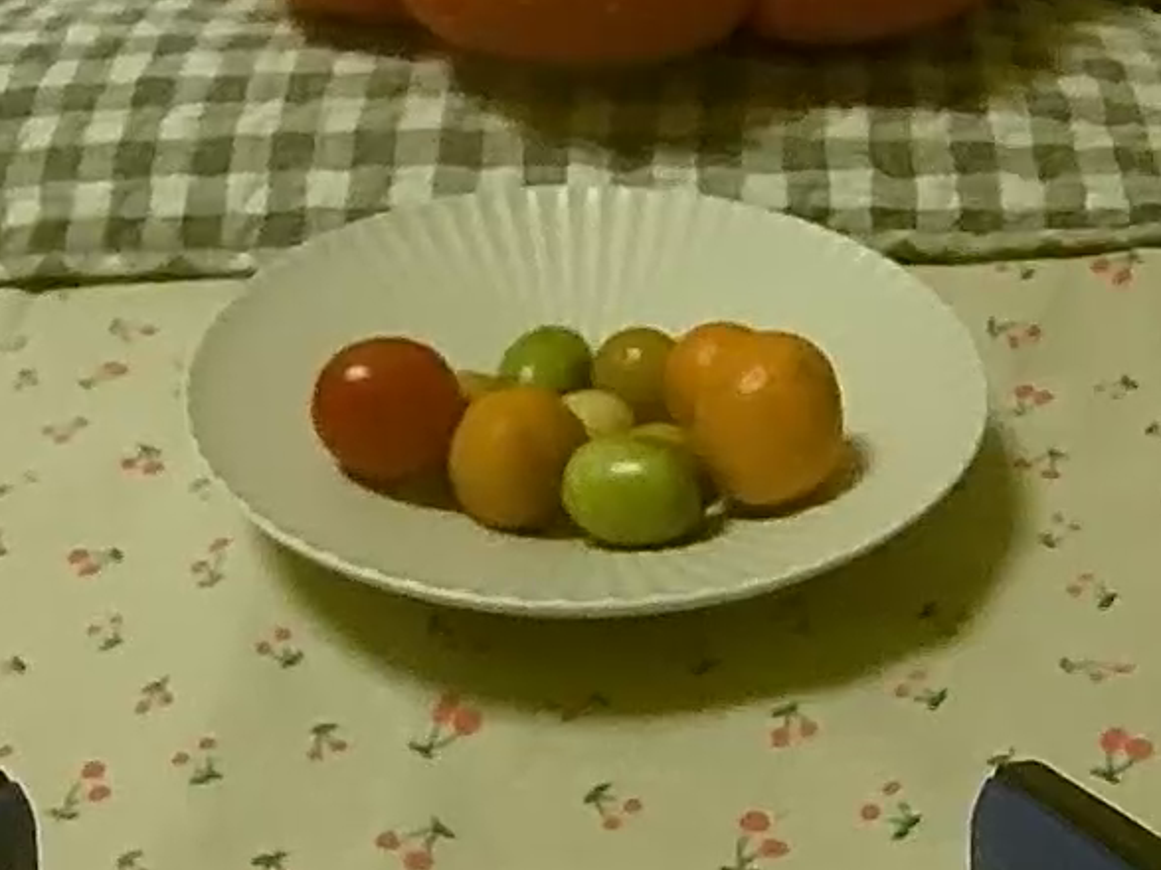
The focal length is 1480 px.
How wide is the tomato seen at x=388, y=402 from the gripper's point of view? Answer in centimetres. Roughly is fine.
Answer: approx. 4 centimetres
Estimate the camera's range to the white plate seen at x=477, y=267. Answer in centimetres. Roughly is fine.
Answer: approx. 46 centimetres
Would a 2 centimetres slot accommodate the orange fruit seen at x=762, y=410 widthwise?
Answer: no
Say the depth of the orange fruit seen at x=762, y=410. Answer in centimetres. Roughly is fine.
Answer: approx. 35 centimetres
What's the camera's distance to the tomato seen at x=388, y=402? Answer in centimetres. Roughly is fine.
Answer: approx. 37 centimetres
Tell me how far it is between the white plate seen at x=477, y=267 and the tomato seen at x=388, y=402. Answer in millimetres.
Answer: approx. 103 millimetres
